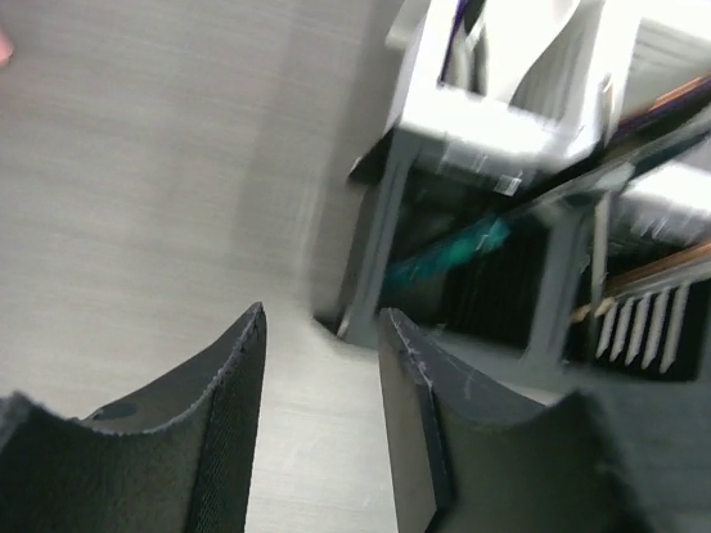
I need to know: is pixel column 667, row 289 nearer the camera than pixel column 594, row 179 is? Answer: no
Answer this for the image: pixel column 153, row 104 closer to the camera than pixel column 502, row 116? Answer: no
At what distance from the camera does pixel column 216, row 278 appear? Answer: about 33.5 centimeters
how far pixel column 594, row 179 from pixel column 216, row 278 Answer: about 23.3 centimeters
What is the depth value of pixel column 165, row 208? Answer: about 33.0 centimeters
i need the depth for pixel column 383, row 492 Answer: about 35.4 centimeters
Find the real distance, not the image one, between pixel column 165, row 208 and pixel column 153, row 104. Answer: about 7.0 centimeters
